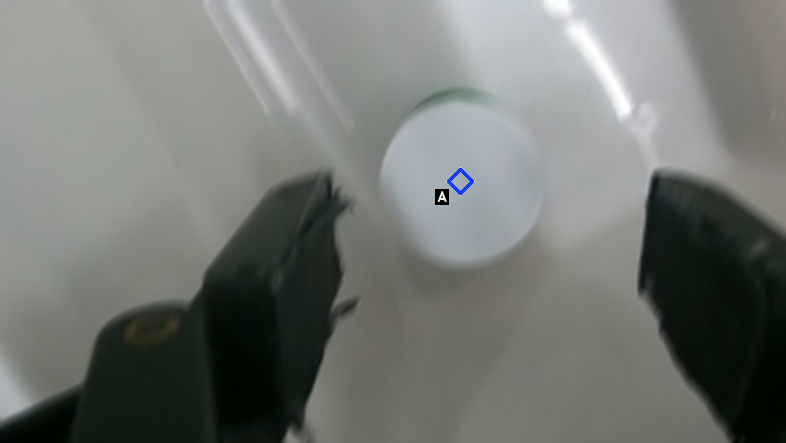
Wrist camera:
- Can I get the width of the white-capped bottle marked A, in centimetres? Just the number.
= 3.9
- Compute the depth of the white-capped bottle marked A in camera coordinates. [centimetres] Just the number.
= 13.7
